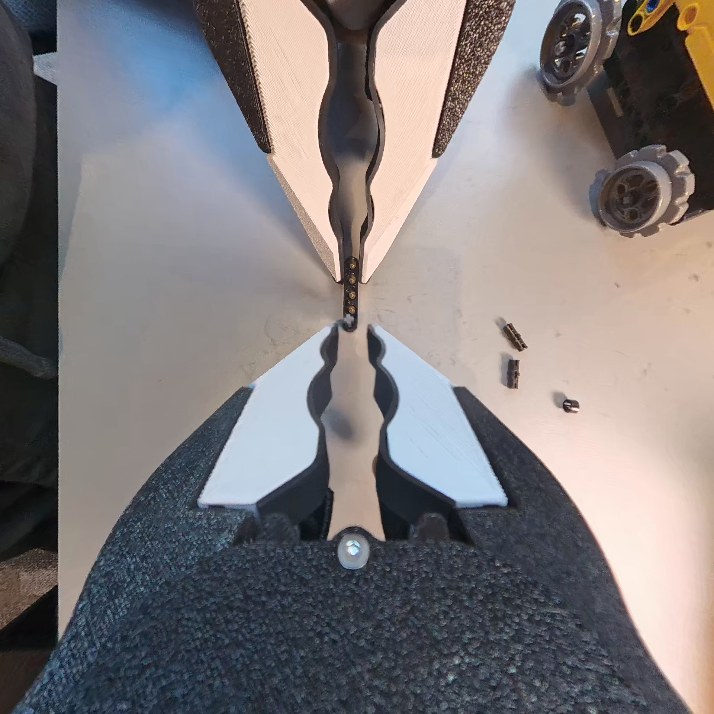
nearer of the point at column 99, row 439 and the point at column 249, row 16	the point at column 249, row 16
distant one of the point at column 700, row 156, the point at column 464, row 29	the point at column 700, row 156
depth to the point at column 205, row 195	165 mm
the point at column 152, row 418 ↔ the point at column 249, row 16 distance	172 mm
